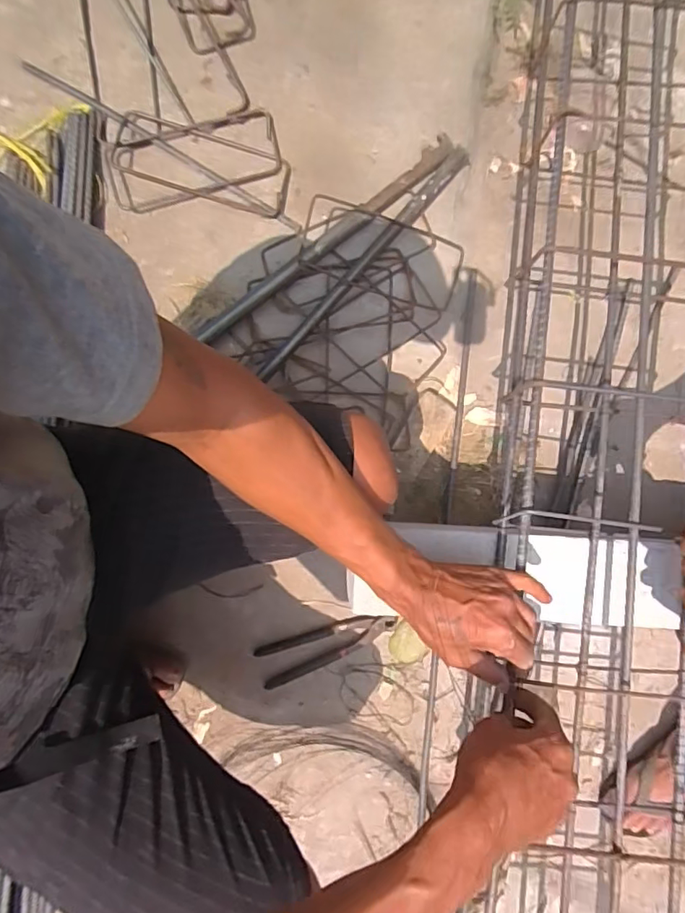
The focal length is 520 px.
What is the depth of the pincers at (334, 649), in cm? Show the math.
Edges: (261, 657), (386, 616)
Real size: about 20.4 cm
Size in pixels = sqrt((386 - 261)^2 + (657 - 616)^2) = 132 px
Depth = focal length * real size / size in pixels = 520 * 20.4 / 132 = 80.4 cm
